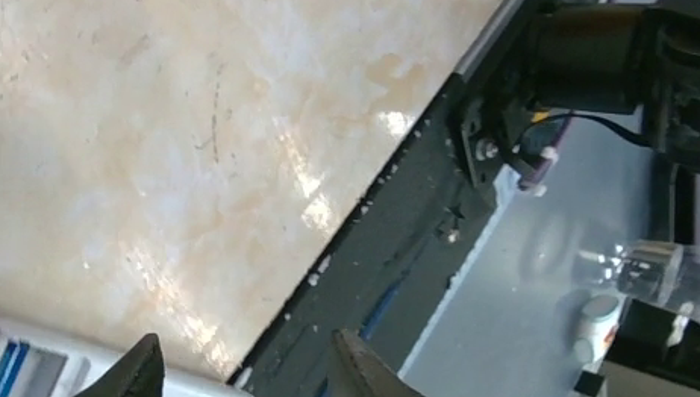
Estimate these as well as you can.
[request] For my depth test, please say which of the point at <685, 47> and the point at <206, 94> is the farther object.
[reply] The point at <685, 47>
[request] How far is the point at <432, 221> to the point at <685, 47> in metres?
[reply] Approximately 0.147 m
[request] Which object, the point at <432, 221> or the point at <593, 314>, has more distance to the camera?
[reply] The point at <593, 314>
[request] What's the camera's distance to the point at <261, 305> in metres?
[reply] Approximately 0.278 m
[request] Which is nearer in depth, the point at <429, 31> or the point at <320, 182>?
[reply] The point at <320, 182>
